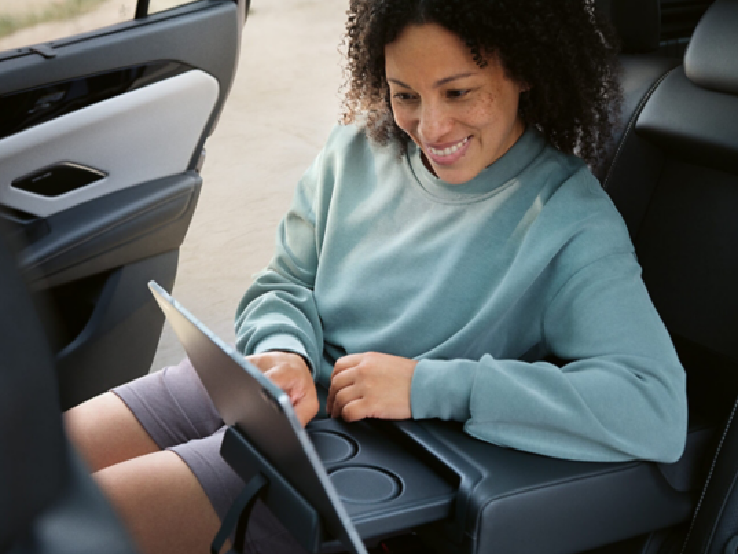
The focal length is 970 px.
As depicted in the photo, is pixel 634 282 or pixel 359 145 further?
pixel 359 145

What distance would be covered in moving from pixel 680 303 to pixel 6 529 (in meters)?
1.20

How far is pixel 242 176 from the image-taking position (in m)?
4.12

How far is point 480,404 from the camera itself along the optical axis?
3.66 feet

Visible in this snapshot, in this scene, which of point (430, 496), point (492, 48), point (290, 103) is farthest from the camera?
point (290, 103)

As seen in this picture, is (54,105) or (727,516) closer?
(727,516)

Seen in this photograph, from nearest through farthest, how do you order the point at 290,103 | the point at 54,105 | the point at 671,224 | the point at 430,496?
the point at 430,496
the point at 671,224
the point at 54,105
the point at 290,103

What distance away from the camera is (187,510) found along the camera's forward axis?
120 centimetres

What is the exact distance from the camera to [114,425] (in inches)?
54.0

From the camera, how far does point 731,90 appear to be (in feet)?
4.43

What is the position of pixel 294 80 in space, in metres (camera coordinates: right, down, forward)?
(-0.40, -1.07, 5.27)

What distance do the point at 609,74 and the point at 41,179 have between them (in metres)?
1.07

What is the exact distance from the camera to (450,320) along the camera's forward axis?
1.29 metres

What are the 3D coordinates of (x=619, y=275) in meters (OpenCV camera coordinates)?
(0.30, 0.00, 1.16)

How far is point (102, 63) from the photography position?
1828mm

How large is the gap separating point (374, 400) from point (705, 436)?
0.43 meters

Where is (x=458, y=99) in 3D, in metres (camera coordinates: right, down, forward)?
(0.12, -0.23, 1.26)

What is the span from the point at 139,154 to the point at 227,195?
6.54 feet

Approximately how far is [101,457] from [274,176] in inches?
112

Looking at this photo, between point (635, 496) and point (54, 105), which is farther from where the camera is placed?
point (54, 105)

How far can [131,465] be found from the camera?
4.04 ft

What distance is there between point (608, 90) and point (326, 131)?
10.7ft

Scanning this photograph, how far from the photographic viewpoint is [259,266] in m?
3.28
